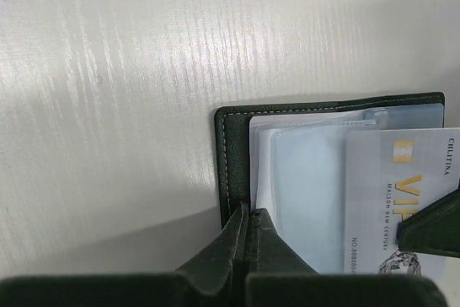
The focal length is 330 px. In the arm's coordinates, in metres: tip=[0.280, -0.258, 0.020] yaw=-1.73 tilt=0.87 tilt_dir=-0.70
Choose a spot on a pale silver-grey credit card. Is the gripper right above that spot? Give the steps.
Pale silver-grey credit card: pixel (400, 170)
Spot straight below the gripper: (249, 213)
Gap right in the image ~ 0.064 m
Gap up in the image ~ 0.018 m
Image right, in the arm's axes = (cos(yaw), sin(yaw)) = (cos(-1.73), sin(-1.73)) = (-0.159, -0.987)
Image up, in the arm's axes = (-sin(yaw), cos(yaw)) = (0.987, -0.159)
Move = gap right * image right + gap up * image up = 0.064 * (-0.159, -0.987) + 0.018 * (0.987, -0.159) = (0.008, -0.066) m
Goal = tip + move = (0.280, -0.258) + (0.008, -0.066) = (0.288, -0.324) m
Distance to move = sqrt(0.008**2 + (-0.066)**2) = 0.066 m
Lined up (within 0.02 m)? 0.066 >= 0.02, so no
